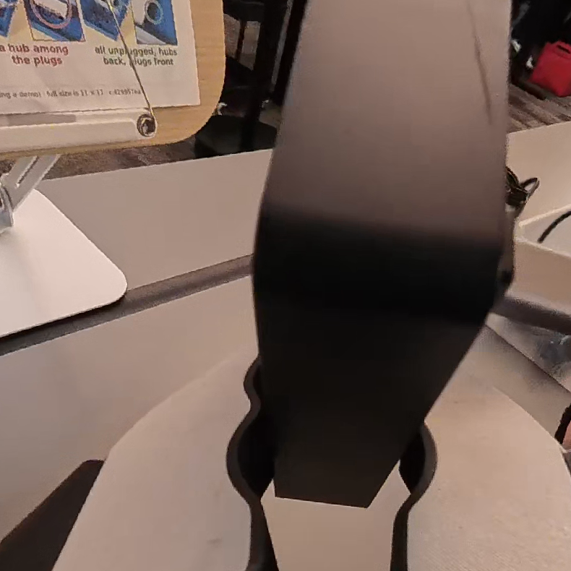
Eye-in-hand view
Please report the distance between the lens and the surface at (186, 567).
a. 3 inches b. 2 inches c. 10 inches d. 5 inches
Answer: a. 3 inches
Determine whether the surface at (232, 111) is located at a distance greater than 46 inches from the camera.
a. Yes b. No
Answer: a. Yes
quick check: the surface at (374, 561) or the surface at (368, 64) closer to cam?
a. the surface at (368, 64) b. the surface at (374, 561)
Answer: a. the surface at (368, 64)
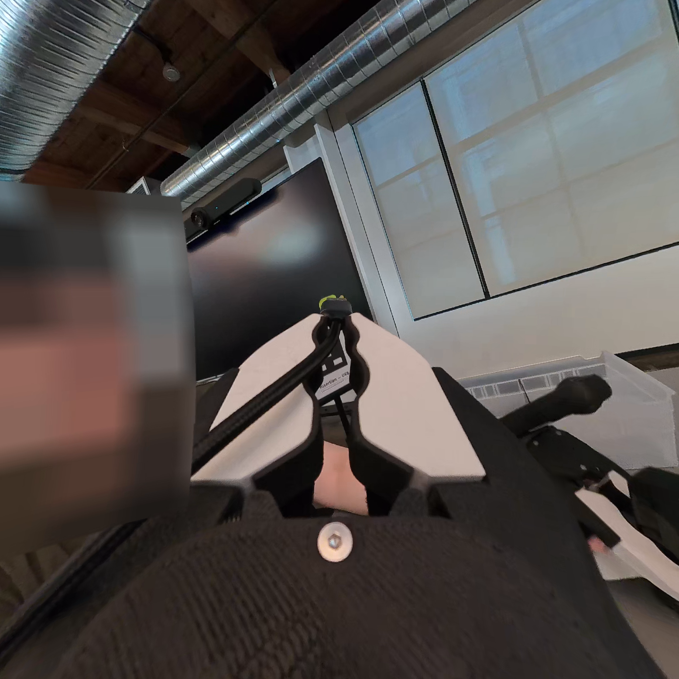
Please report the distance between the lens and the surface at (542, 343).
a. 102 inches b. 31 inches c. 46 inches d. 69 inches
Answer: a. 102 inches
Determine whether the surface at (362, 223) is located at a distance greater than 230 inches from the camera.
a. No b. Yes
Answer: a. No
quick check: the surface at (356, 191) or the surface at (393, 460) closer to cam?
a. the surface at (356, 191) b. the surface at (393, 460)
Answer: b. the surface at (393, 460)
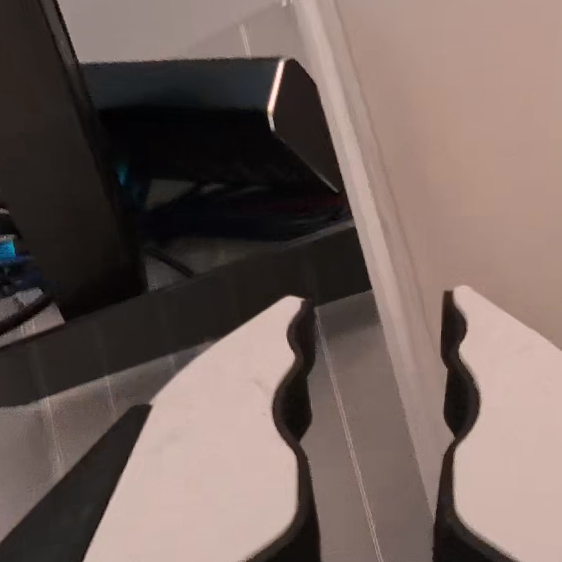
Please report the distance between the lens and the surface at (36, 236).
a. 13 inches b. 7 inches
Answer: b. 7 inches
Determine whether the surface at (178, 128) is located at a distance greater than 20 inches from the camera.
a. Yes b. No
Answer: b. No
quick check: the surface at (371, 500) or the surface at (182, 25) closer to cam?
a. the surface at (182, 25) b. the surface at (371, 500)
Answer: b. the surface at (371, 500)
